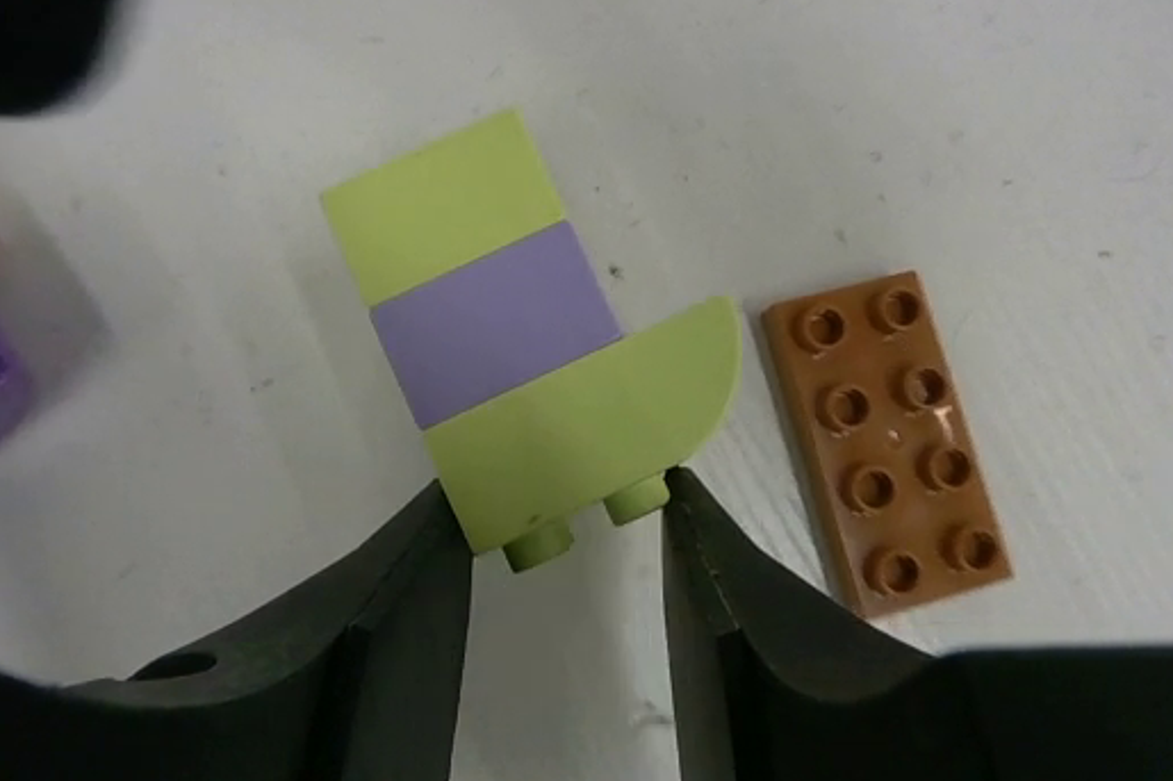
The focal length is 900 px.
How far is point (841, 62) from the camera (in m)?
0.197
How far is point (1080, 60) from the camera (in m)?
0.202
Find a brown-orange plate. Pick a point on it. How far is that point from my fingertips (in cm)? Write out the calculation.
Where the fingertips would meet: at (569, 492), depth ≈ 14.9 cm
Brown-orange plate: at (882, 438), depth ≈ 17.4 cm
Forward = object depth - fingertip depth = 17.4 - 14.9 = 2.5 cm
Right of the fingertips ≈ 5.9 cm
Down from the fingertips ≈ -0.7 cm
Total distance = √(forward² + right² + down²) = √(2.5² + 5.9² + (-0.7)²) = 6.4 cm
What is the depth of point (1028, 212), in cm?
19.5
